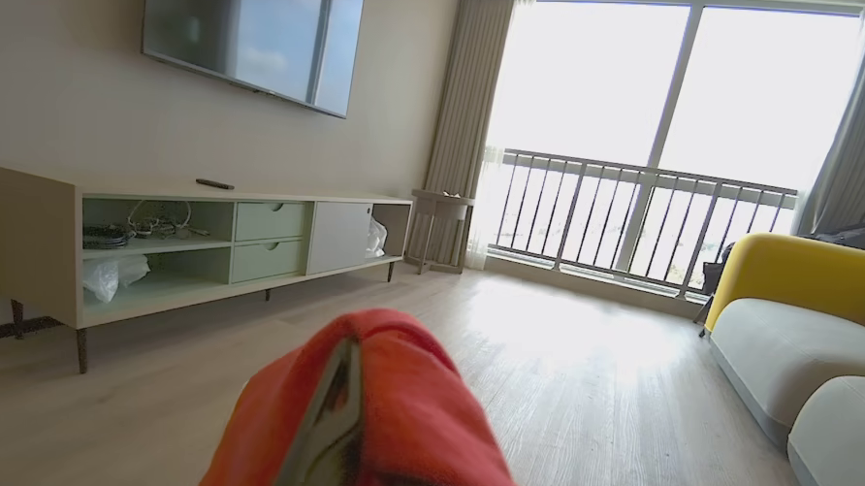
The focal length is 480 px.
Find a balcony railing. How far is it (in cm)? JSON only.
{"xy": [635, 222], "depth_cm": 319.9}
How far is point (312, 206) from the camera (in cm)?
191.7
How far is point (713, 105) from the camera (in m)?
2.918
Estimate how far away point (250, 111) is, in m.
1.991
